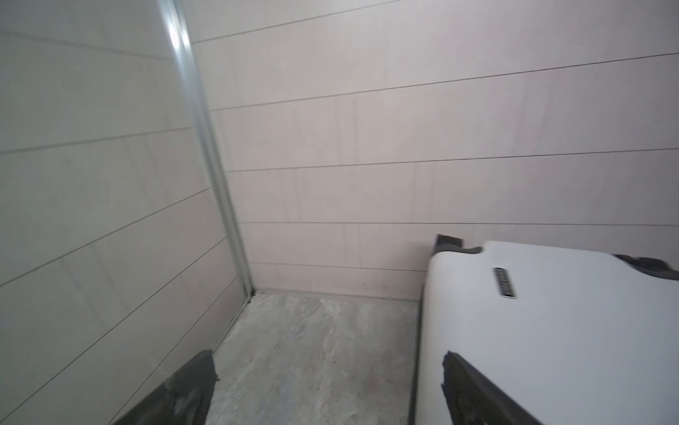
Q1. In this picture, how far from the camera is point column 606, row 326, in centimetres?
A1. Roughly 23.2 centimetres from the viewpoint.

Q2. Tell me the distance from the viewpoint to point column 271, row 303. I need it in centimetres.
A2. It's roughly 65.0 centimetres from the lens.

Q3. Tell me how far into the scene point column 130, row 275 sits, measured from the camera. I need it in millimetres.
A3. Depth: 401 millimetres.

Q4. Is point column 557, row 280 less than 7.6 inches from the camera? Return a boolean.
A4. False

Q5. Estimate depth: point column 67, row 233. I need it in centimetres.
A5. Point column 67, row 233 sits about 32.2 centimetres away.

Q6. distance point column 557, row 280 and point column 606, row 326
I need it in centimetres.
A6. Just about 6.6 centimetres.

